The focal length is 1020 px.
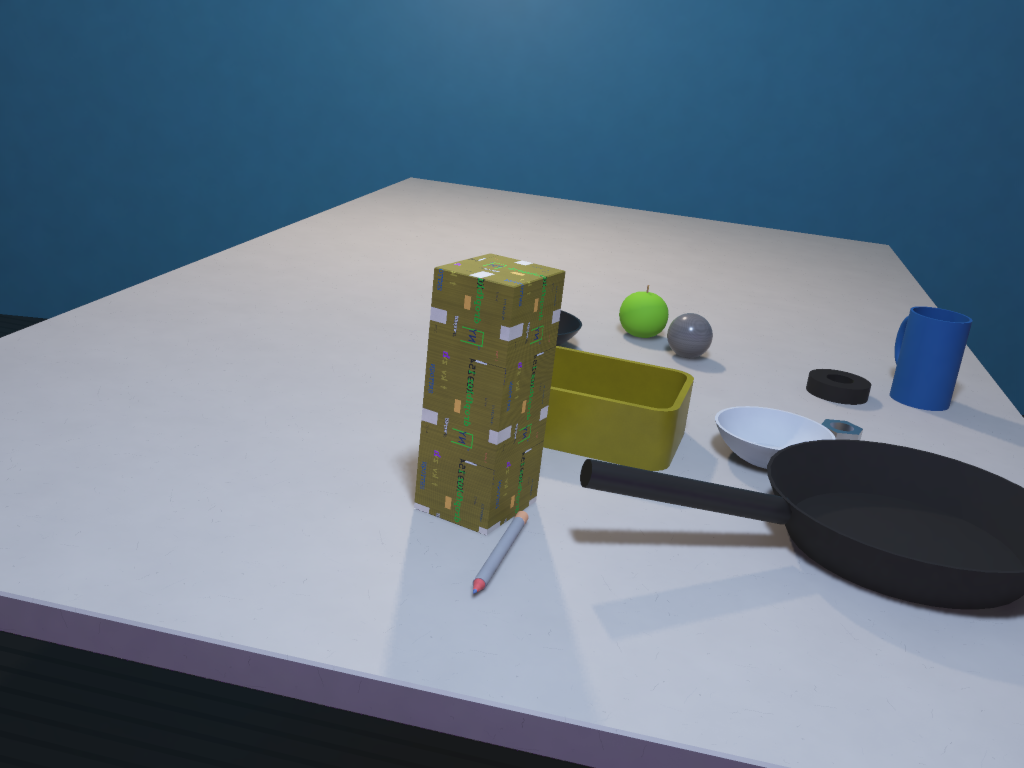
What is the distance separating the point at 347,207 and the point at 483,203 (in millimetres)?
341

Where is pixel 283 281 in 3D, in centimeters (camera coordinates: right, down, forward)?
(-31.9, -14.3, 142.9)

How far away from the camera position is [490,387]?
752 mm

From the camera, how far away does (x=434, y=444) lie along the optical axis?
2.594ft

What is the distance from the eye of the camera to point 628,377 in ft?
3.460

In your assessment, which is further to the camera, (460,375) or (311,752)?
(311,752)

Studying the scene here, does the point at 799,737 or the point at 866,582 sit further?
the point at 866,582

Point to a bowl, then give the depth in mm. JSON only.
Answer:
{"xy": [765, 431], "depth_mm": 1034}

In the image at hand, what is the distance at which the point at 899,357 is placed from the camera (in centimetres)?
121.6

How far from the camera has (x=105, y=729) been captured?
1.584 m

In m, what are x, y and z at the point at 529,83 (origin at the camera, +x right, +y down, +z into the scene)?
(0.055, -0.939, 3.193)

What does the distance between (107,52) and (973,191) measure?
2.779 metres

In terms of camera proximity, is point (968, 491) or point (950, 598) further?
point (968, 491)

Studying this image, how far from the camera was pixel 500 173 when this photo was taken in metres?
3.284

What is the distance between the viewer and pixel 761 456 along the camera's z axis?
0.948 metres

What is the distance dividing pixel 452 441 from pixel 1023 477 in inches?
24.13

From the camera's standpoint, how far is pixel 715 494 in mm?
780

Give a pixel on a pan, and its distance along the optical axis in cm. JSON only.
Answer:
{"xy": [874, 512], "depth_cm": 89.7}

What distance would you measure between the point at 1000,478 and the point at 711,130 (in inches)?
99.34
